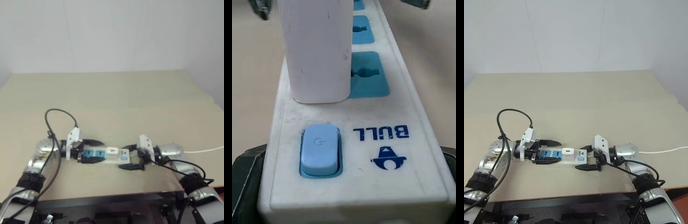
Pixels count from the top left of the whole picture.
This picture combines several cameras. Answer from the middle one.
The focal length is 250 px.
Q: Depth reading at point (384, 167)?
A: 7.1 centimeters
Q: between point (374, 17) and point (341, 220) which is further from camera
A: point (374, 17)
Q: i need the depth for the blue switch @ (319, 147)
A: 7.2 centimeters
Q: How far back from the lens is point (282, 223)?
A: 6.5 centimeters
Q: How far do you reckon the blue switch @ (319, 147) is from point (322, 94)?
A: 2.3 centimeters
